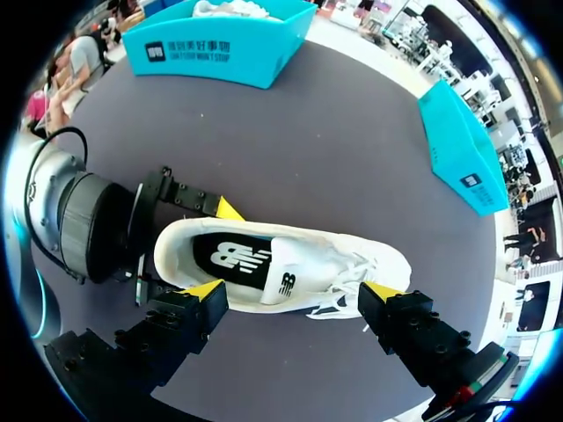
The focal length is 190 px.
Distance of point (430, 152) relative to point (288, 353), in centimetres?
About 52.7 cm
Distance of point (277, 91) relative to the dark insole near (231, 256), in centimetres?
About 29.1 cm
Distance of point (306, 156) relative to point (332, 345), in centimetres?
About 28.4 cm
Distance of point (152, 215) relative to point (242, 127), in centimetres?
About 19.0 cm
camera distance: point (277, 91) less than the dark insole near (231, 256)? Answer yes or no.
No
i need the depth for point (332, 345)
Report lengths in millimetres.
About 216 mm
